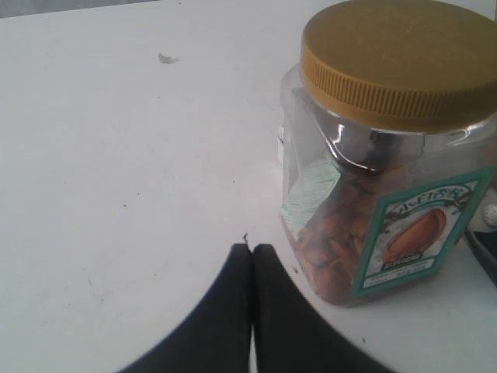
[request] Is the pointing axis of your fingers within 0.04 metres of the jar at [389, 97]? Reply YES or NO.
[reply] NO
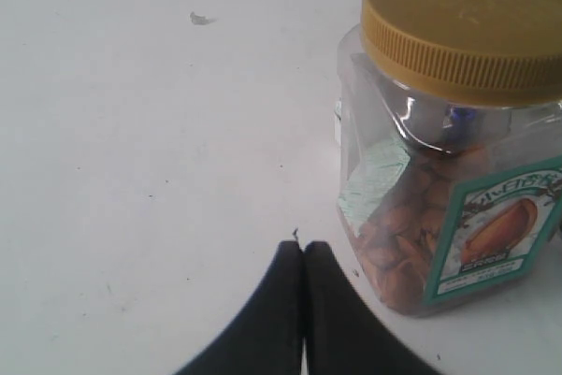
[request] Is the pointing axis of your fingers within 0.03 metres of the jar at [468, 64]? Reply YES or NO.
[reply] NO
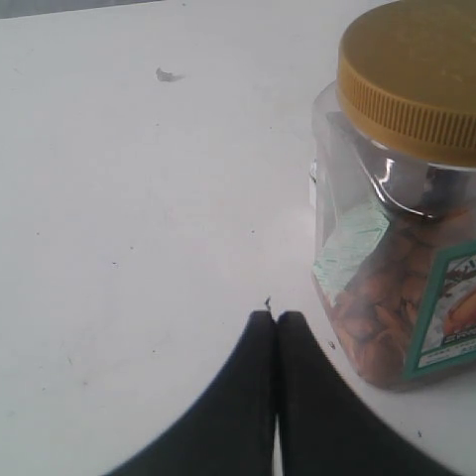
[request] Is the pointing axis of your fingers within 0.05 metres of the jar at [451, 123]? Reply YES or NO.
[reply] NO
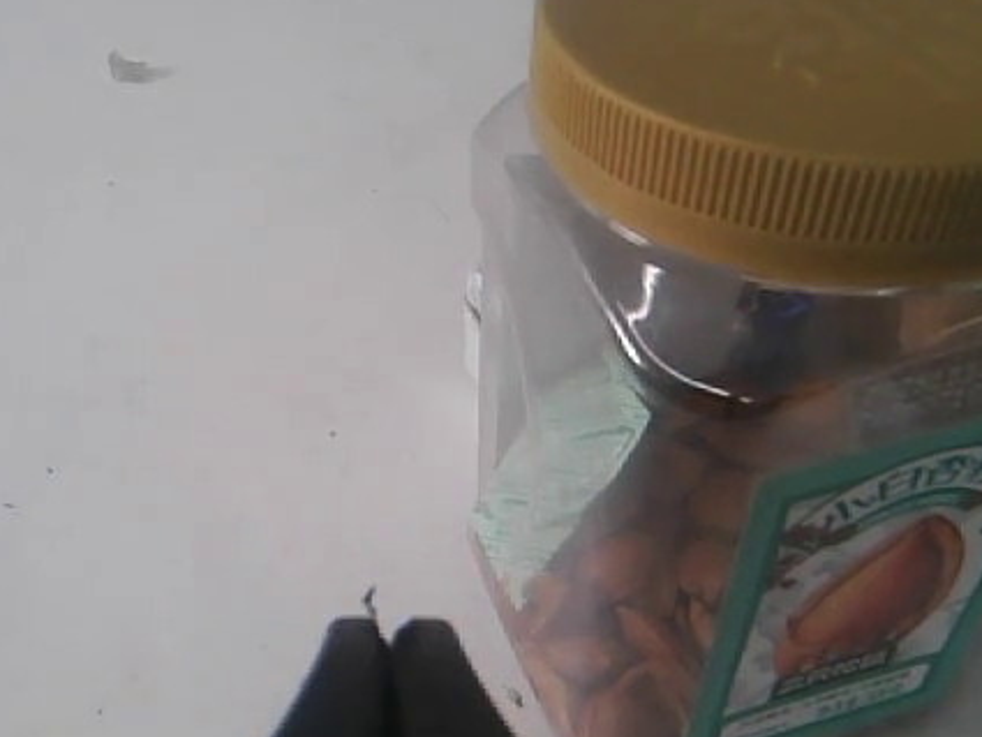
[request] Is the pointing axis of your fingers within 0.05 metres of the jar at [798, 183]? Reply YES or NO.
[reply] NO
